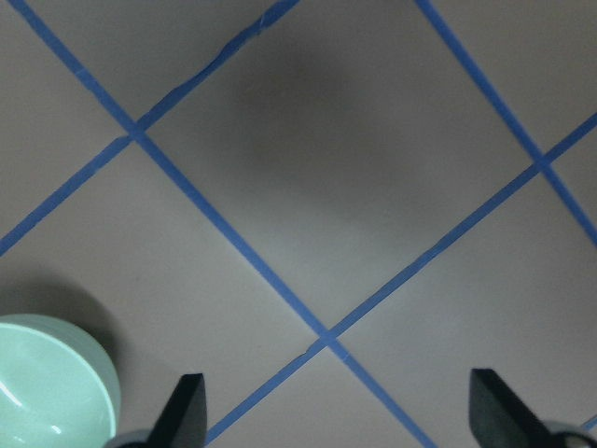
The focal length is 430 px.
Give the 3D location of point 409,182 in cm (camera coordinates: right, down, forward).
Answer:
(9.0, -3.6, 36.1)

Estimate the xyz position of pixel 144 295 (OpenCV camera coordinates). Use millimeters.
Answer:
(-130, 58, 358)

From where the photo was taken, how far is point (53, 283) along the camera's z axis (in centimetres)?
35.1

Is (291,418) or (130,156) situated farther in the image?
(291,418)

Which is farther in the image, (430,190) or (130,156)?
(430,190)

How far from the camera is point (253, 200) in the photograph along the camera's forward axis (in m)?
0.353

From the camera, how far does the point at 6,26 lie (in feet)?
1.045

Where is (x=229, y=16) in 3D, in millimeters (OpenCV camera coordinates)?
(-55, -159, 329)

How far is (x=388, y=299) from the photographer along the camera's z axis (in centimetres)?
37.6

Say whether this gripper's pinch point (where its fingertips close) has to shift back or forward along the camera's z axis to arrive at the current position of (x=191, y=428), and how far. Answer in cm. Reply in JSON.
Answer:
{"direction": "back", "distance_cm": 3.3}

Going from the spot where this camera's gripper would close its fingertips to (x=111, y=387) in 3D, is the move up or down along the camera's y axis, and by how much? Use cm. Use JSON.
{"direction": "down", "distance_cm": 5.8}

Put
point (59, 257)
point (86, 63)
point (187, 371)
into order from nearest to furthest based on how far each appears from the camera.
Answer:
1. point (86, 63)
2. point (59, 257)
3. point (187, 371)

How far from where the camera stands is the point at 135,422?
376 mm

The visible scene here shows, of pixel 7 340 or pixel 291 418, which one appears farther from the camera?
pixel 291 418

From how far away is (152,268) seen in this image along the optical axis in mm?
355

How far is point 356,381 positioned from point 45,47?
14.52 inches

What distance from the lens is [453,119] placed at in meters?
0.355

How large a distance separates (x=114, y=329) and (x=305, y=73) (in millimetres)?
262

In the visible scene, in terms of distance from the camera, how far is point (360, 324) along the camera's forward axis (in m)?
0.377

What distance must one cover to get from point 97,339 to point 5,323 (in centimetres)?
8.7

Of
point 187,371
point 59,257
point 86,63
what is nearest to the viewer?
point 86,63

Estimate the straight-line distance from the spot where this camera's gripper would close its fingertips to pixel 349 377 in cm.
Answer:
23.8

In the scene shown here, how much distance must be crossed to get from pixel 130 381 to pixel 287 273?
163mm

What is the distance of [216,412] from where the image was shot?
1.244 ft

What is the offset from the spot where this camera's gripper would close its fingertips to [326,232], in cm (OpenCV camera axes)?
(0.9, -5.1, 20.2)

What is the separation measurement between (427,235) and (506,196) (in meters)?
0.075

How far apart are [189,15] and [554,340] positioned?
16.34 inches
